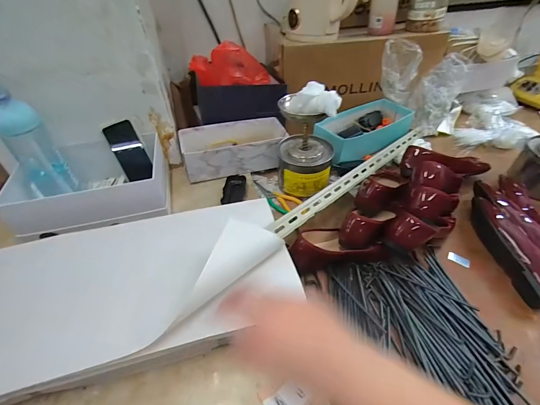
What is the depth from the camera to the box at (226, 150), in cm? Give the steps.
Opposite edges: (181, 153), (288, 134)
Physical span across the view ≈ 29.8 cm
Span in the image = √((288 - 181)² + (153 - 134)²) = 109 px
Focal length ≈ 290 px
Depth = focal length · physical span / span in the image = 290 · 29.8 / 109 = 79.3 cm
